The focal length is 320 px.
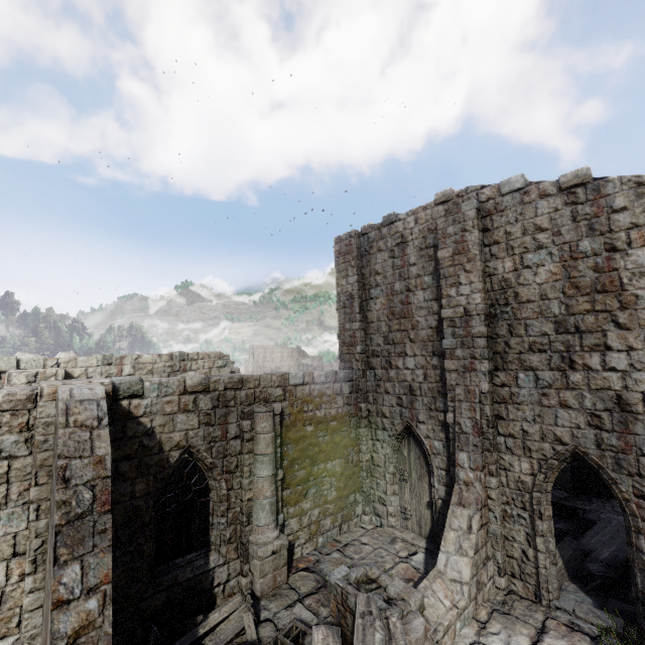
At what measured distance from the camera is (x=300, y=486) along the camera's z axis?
11.0 m

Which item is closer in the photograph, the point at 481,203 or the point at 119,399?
the point at 119,399

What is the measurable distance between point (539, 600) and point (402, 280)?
10.0 m

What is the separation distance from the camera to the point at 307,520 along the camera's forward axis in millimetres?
11016

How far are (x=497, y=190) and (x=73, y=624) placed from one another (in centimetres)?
1321

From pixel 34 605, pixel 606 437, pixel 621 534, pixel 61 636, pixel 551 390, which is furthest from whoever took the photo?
pixel 621 534

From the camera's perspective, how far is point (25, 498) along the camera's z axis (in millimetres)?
6504

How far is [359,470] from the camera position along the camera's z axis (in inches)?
508

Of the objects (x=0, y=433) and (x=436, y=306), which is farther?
(x=436, y=306)

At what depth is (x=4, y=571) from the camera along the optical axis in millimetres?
6211

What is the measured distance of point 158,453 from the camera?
8.19m

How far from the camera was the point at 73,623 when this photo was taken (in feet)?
14.7

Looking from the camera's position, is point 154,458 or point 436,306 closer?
point 154,458

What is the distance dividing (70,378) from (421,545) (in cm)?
1289

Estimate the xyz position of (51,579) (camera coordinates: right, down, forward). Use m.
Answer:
(-3.81, 3.62, 4.54)

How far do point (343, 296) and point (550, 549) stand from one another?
34.3ft

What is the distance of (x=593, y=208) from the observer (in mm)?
8156

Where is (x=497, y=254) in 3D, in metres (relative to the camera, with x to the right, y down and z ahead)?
(5.31, -2.06, 9.79)

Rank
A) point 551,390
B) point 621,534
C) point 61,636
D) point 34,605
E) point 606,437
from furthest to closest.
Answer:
point 621,534 > point 551,390 > point 606,437 > point 34,605 > point 61,636

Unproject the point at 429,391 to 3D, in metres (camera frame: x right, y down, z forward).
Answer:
(3.74, 2.40, 11.23)

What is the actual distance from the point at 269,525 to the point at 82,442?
20.0ft

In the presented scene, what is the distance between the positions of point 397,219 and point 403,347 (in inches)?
196

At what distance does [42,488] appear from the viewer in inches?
256
